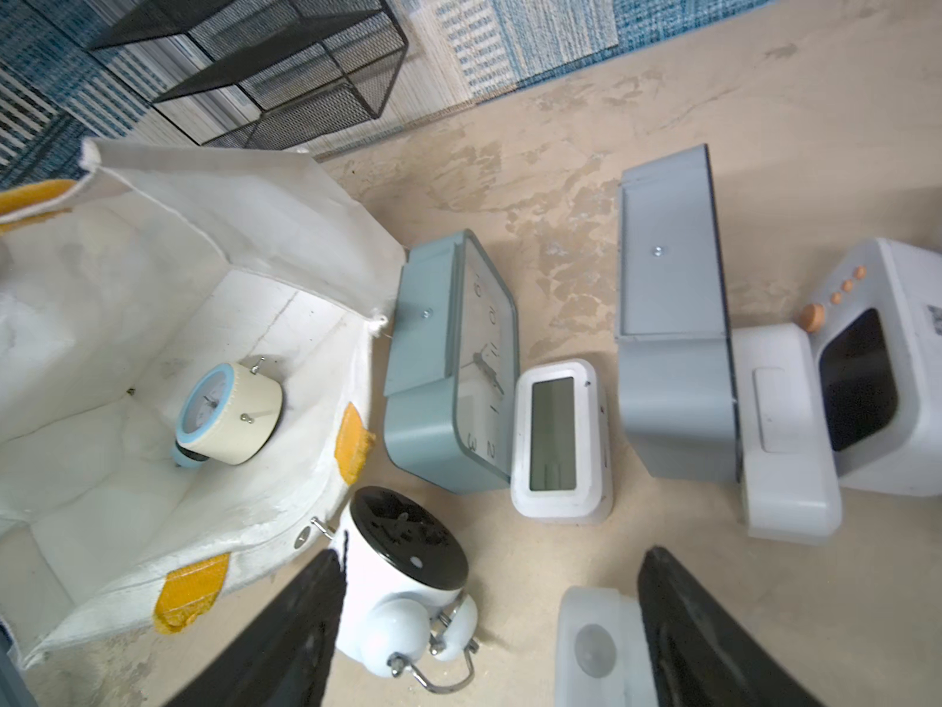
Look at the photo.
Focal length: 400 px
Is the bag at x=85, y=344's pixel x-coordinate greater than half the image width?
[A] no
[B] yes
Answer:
A
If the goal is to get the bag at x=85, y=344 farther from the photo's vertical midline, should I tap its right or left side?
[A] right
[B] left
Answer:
A
